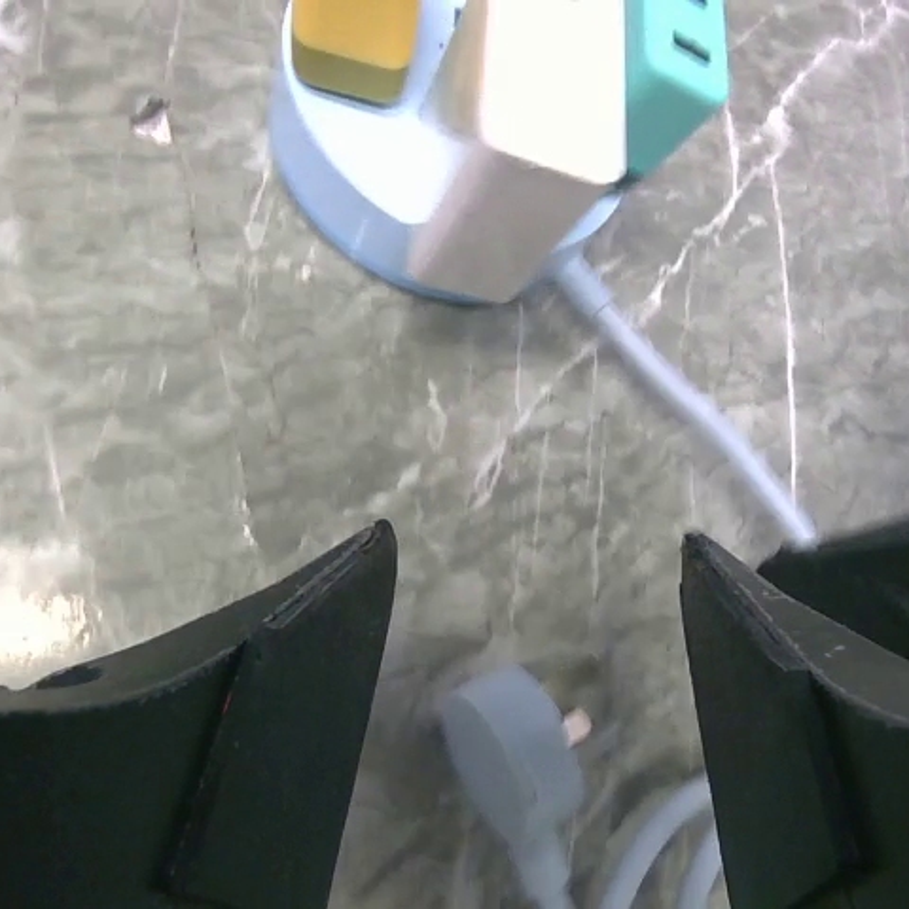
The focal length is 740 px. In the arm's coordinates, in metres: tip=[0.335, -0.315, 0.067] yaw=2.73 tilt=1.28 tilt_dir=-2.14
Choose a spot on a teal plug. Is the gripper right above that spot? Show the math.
Teal plug: at (675, 36)
Going straight down, the gripper lands at: (450, 588)
Gap right in the image ≈ 0.013 m
Gap up in the image ≈ 0.111 m
Image right, in the arm's axes = (cos(yaw), sin(yaw)) = (cos(2.73), sin(2.73)) = (-0.916, 0.400)
Image up, in the arm's axes = (-sin(yaw), cos(yaw)) = (-0.400, -0.916)
Move = gap right × image right + gap up × image up = 0.013 × (-0.916, 0.400) + 0.111 × (-0.400, -0.916) = (-0.056, -0.096) m
Target = tip + move = (0.335, -0.315) + (-0.056, -0.096) = (0.279, -0.411) m
Length of the move = √((-0.056)² + (-0.096)²) = 0.111 m
Lined up (within 0.02 m)? 0.111 ≥ 0.02, so no
